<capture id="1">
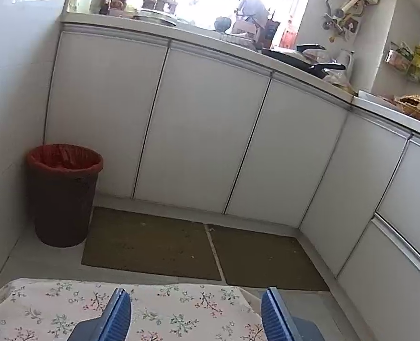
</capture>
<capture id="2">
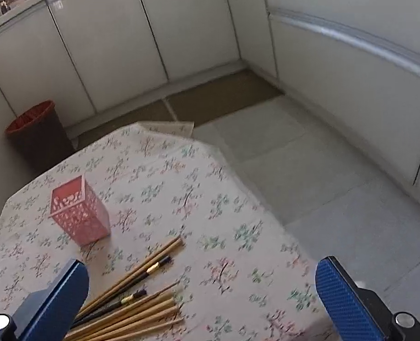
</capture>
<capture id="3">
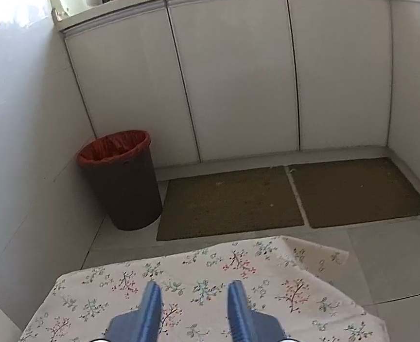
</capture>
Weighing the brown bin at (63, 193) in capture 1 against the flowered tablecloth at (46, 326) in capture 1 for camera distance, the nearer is the flowered tablecloth.
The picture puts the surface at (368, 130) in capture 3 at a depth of 111.5 cm.
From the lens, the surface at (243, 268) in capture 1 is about 111.4 cm away.
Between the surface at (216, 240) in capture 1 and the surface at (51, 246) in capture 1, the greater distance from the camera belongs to the surface at (216, 240) in capture 1.
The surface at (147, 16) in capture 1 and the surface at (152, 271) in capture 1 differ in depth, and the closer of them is the surface at (152, 271) in capture 1.
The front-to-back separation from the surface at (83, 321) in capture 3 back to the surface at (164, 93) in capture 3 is 64.7 cm.
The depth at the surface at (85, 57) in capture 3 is 99.9 cm.
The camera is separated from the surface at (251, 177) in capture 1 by 125.9 cm.
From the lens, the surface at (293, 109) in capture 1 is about 117.0 cm away.
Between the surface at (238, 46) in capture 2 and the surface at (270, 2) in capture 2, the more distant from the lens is the surface at (238, 46) in capture 2.
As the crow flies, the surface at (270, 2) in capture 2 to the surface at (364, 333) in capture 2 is 108.0 cm.
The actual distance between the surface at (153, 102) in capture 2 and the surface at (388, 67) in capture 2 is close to 117.2 cm.
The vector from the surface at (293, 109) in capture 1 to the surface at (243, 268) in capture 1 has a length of 67.2 cm.
